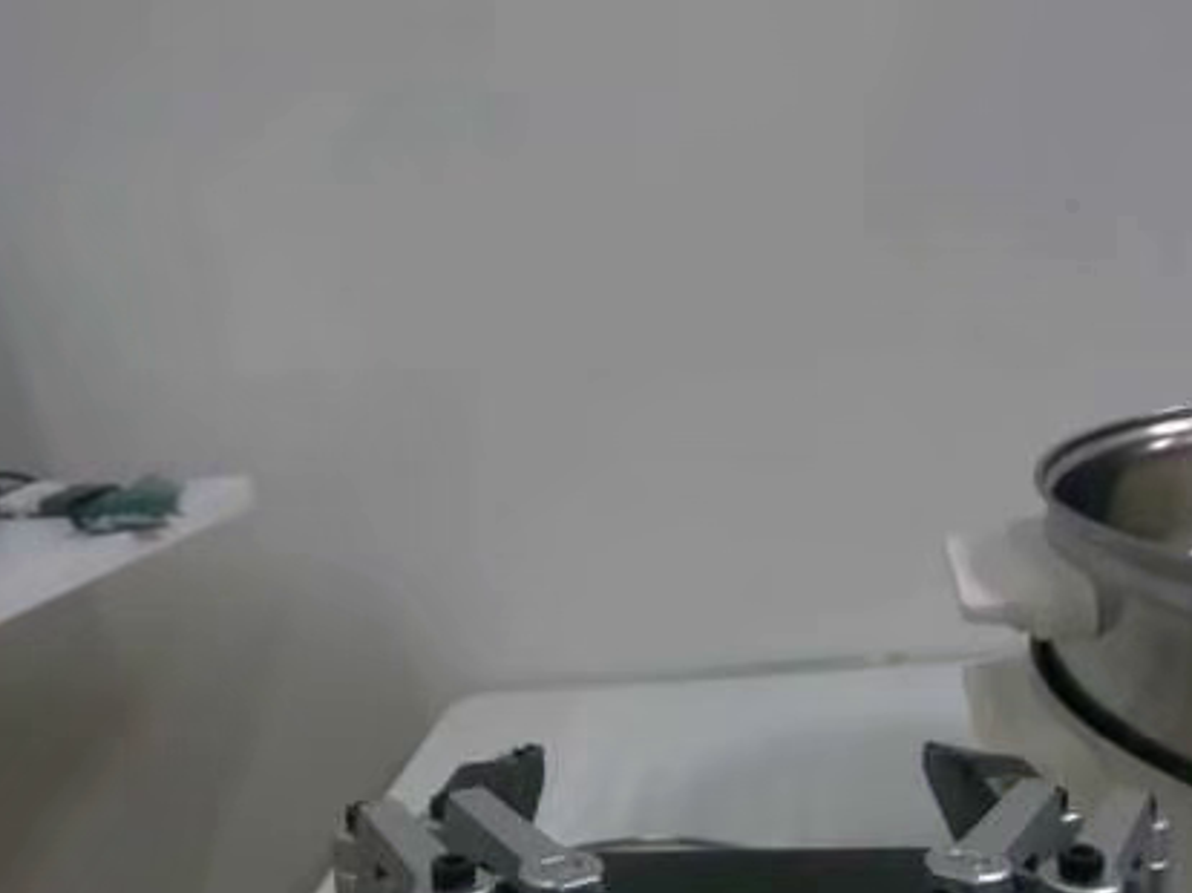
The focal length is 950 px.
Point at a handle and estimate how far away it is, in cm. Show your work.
Position in the image: (1020, 591)
Opposite edges: (957, 599), (1077, 572)
Apparent size = sqrt((1077 - 957)**2 + (599 - 572)**2) = 123 px
True size ~ 4.2 cm
Distance = focal length * true size / apparent size = 950 * 4.2 / 123 = 32.4 cm
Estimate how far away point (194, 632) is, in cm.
78.9
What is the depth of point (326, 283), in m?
0.699
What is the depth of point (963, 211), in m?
0.640
